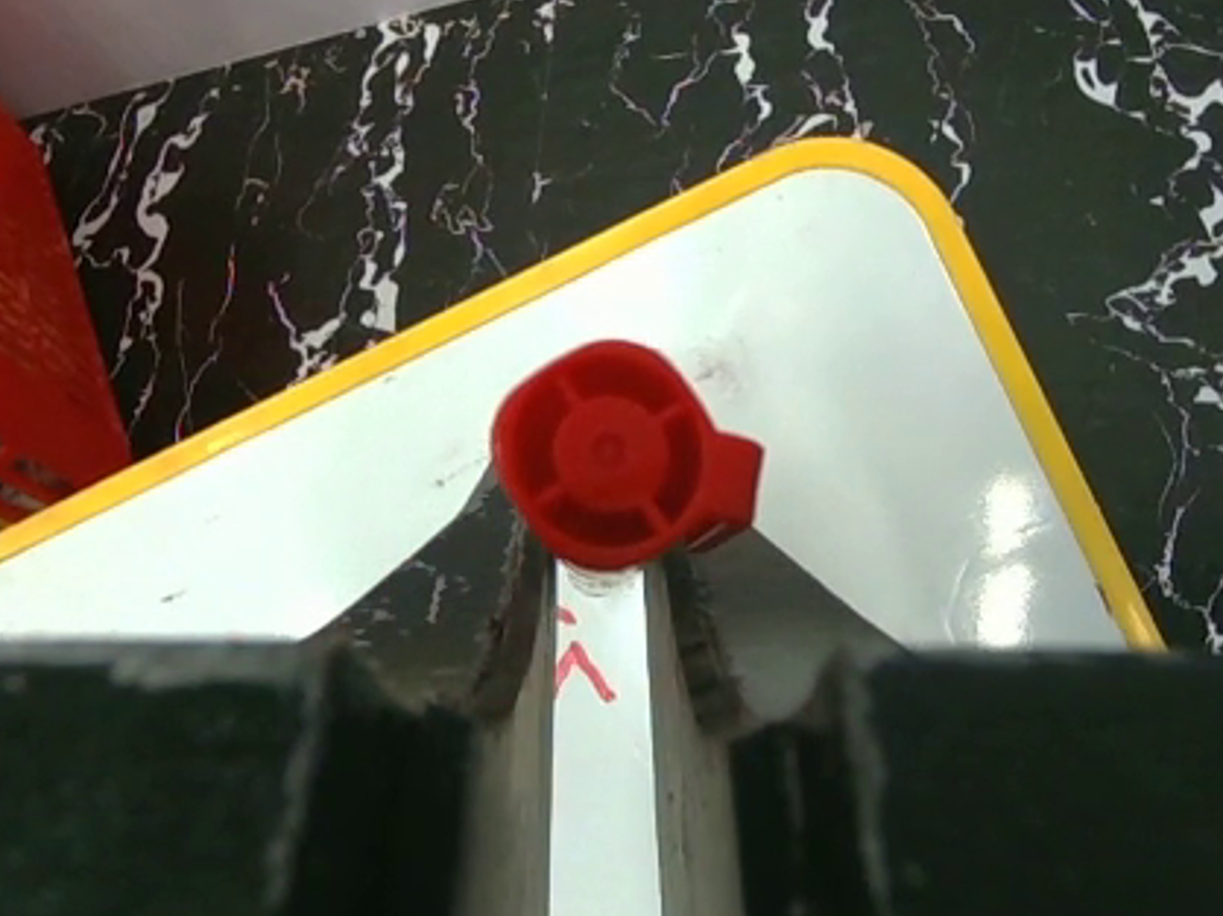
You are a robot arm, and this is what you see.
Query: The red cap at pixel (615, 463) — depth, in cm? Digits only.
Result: 8.9
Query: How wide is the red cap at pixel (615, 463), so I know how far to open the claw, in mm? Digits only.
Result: 16
